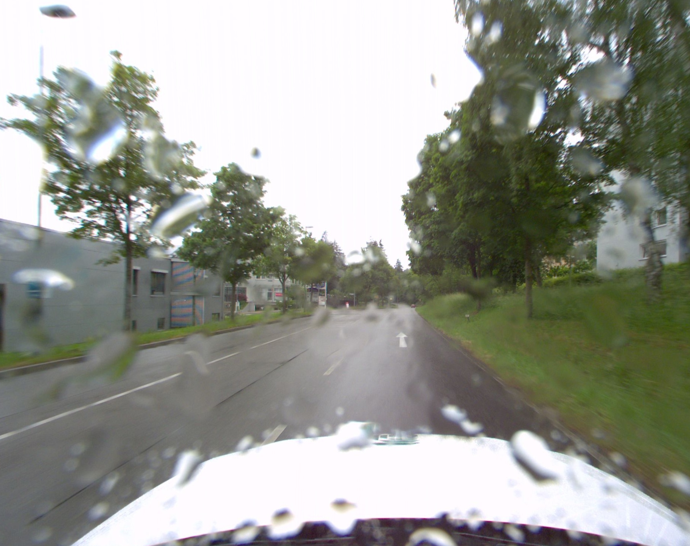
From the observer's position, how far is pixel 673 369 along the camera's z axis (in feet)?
17.1

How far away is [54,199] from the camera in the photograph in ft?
44.0

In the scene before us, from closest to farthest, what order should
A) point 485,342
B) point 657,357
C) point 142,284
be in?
point 657,357 < point 485,342 < point 142,284

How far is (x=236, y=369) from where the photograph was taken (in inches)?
314

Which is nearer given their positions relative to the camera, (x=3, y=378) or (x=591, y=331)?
(x=3, y=378)

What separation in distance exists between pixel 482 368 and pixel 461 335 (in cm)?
620

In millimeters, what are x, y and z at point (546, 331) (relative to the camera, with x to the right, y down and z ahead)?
(6565, 1870, 11206)

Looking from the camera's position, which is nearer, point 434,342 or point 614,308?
point 614,308

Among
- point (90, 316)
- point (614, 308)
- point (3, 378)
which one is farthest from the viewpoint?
point (90, 316)

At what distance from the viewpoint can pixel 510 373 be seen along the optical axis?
660cm

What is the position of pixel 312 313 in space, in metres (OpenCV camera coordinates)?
(-2.92, 3.87, 35.46)

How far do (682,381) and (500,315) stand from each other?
42.2 feet

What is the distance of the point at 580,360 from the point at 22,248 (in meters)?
22.6

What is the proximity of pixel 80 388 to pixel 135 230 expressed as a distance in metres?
8.70

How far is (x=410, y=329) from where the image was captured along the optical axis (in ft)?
57.4

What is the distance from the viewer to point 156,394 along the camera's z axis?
19.8 ft

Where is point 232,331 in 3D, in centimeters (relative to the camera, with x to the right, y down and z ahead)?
(-521, 277, 1790)

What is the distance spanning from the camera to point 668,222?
11.9 m

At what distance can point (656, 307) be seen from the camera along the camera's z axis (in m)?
7.45

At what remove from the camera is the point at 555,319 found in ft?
39.7

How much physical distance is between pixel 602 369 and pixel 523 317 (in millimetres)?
7423

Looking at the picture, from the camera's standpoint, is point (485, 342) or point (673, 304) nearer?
point (673, 304)

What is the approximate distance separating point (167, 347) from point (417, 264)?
23.2 meters
